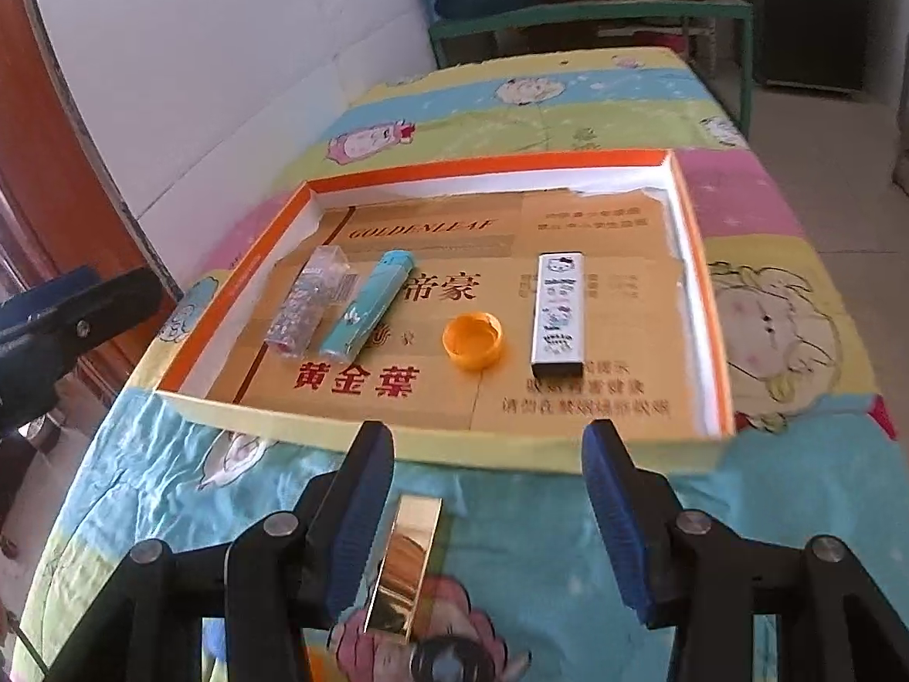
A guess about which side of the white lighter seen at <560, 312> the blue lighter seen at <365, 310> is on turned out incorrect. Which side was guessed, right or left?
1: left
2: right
2
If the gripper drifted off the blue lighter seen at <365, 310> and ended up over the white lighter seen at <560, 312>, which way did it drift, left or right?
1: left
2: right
2
